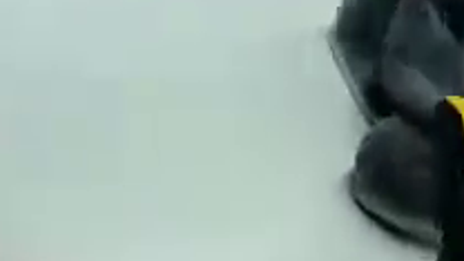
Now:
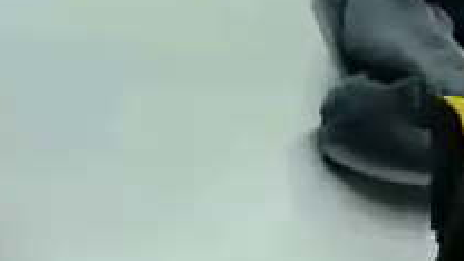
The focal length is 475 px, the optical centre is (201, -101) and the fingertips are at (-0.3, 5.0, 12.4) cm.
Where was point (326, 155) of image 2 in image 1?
[354, 197]
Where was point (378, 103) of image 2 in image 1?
[406, 148]
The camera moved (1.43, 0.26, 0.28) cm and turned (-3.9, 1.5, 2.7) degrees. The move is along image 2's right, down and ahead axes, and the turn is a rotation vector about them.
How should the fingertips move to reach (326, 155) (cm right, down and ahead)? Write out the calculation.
Same point in image 1: (354, 197)
Lens distortion: too large to triangulate
Depth ~ 20.8 cm
Right of the camera ~ 6.3 cm
Down from the camera ~ 12.8 cm
From the fingertips = (right, down, depth) - fingertips = (6.3, 12.8, 20.8) - (-0.3, 5.0, 12.4) = (6.6, 7.8, 8.4) cm
Would closing now pinch that exact spot? no
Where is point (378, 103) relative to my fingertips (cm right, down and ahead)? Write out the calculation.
Same point in image 1: (406, 148)
Lens distortion: too large to triangulate
Depth ~ 20.2 cm
Right of the camera ~ 8.5 cm
Down from the camera ~ 9.8 cm
From the fingertips = (right, down, depth) - fingertips = (8.5, 9.8, 20.2) - (-0.3, 5.0, 12.4) = (8.8, 4.8, 7.8) cm
Would closing now pinch that exact spot? no
